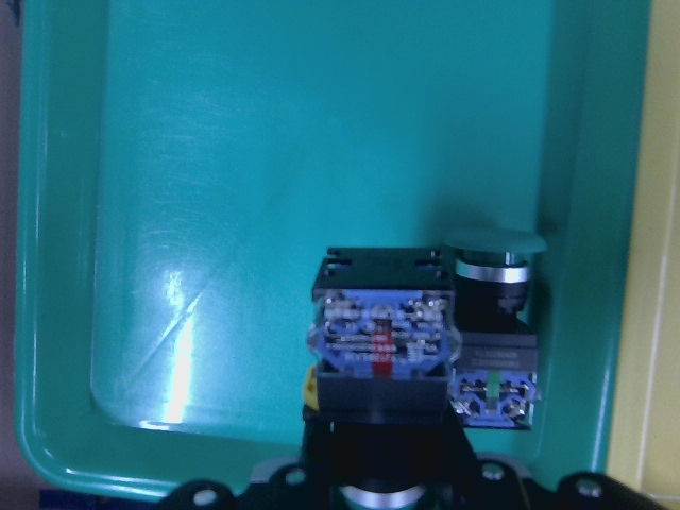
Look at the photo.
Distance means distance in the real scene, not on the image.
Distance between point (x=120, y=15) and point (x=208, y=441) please About 0.195 metres
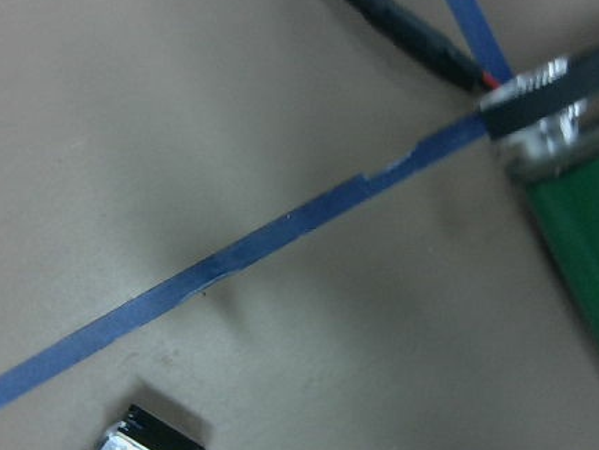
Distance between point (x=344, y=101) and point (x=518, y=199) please About 0.063 metres
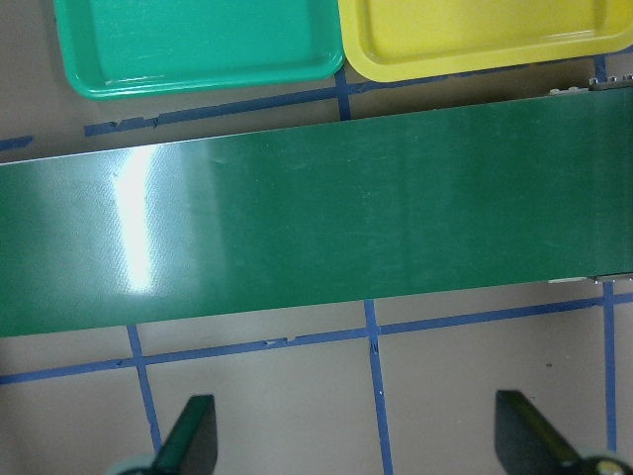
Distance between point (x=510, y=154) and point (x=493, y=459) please About 0.332 metres
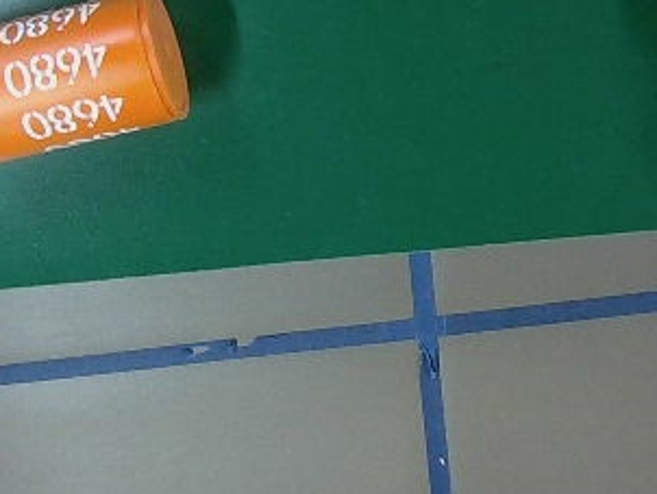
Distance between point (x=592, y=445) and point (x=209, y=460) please About 0.181 metres
